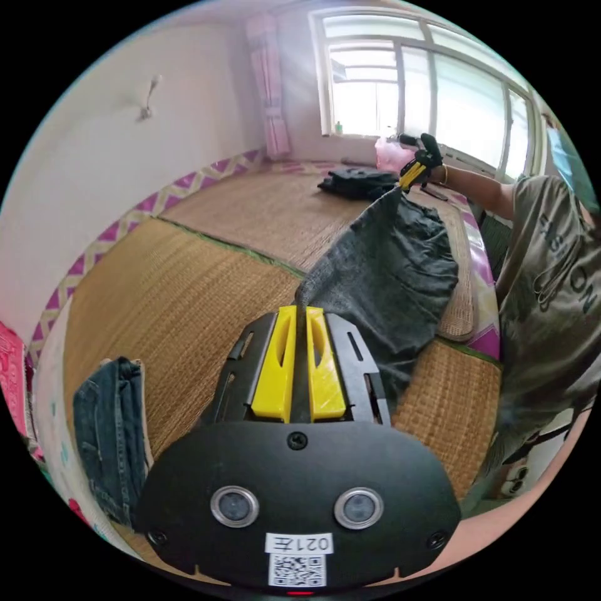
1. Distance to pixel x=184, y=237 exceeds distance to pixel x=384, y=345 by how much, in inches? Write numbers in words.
Twenty-three inches.
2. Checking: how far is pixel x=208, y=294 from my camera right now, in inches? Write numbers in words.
Twenty-five inches.
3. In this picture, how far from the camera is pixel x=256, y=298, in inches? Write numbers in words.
Twenty-three inches.
